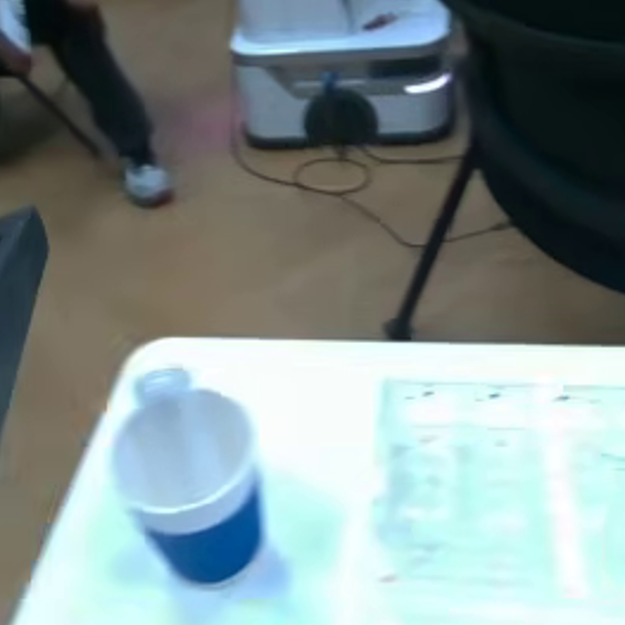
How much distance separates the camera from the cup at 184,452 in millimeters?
390mm
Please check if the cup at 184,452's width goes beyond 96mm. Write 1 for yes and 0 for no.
0
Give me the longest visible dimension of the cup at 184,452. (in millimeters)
112mm
